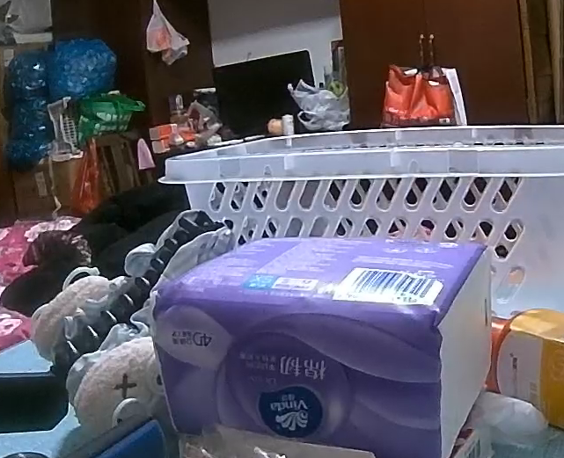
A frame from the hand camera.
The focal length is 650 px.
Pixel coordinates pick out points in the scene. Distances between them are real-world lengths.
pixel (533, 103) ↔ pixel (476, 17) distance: 0.4 meters.
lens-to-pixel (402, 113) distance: 2.6 meters.
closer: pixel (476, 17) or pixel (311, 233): Pixel (311, 233).
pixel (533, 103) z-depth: 2.4 meters.
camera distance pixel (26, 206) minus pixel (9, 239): 1.2 meters.
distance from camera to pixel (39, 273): 1.4 meters.
